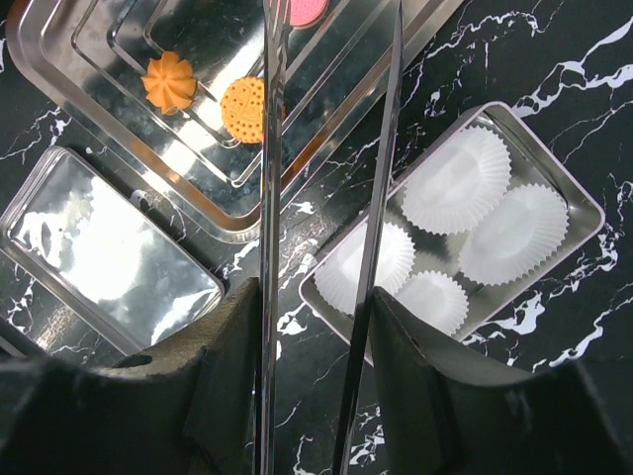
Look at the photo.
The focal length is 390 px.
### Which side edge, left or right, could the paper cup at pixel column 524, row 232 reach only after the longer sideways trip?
left

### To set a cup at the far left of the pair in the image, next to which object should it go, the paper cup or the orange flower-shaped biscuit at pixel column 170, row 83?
the orange flower-shaped biscuit

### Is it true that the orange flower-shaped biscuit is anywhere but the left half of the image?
no

